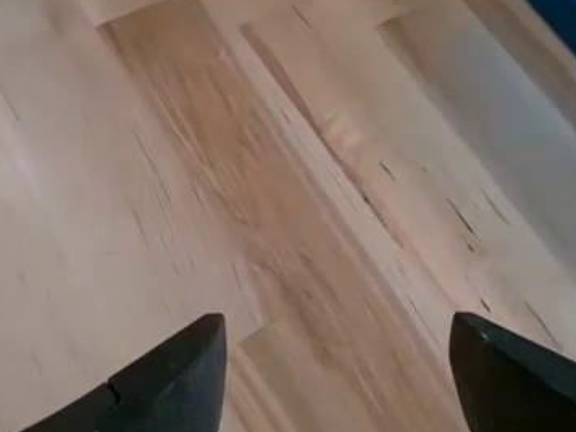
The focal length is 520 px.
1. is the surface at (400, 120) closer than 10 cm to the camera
No.
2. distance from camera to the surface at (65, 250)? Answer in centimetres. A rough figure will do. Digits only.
15
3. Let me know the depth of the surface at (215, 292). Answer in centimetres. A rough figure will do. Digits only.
16
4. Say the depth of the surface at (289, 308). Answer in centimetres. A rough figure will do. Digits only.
16
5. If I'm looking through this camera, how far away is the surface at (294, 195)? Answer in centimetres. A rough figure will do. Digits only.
17
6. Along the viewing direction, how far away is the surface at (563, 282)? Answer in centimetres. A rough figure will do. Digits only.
18
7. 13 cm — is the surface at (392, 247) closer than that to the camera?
No.
